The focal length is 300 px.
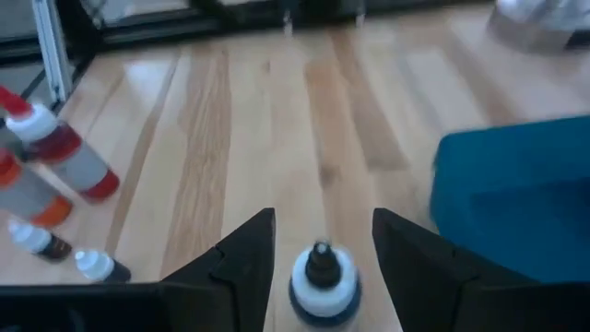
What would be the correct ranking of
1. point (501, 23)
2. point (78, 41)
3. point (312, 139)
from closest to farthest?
point (312, 139)
point (501, 23)
point (78, 41)

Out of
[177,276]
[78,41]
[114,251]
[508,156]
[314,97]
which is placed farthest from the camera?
[78,41]

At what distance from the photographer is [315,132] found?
0.312 metres

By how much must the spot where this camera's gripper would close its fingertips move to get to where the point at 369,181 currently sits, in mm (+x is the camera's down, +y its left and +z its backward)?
(-7, -55, -158)

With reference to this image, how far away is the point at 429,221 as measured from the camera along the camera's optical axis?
23.7 centimetres

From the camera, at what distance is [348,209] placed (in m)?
0.251

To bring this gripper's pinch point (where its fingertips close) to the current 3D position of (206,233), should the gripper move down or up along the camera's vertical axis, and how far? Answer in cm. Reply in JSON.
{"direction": "down", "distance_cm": 3.7}

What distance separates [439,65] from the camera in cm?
36.2

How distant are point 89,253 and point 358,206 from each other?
20.1cm

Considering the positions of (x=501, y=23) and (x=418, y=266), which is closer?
(x=418, y=266)

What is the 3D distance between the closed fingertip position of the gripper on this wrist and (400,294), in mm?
36

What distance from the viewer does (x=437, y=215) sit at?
227 mm

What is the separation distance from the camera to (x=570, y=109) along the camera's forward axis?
0.969 feet

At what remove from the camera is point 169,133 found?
0.335 meters

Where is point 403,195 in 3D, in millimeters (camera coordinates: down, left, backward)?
(24, -92, -254)

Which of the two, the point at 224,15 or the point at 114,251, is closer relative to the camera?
the point at 114,251

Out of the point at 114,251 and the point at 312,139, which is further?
the point at 312,139

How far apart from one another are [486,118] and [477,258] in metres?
0.286

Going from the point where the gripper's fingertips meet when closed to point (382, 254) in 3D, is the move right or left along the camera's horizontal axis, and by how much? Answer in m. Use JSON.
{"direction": "right", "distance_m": 0.017}

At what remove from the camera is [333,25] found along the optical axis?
44.9 centimetres

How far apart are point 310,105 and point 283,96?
0.038 meters

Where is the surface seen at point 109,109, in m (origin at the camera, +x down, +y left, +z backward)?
(-0.075, 0.236, -0.375)

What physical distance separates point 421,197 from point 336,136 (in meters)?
0.102

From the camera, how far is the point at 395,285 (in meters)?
0.088

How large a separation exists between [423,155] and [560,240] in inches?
4.58

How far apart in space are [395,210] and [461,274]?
19.2cm

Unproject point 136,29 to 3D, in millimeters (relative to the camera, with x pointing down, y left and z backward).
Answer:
(-225, 257, -479)
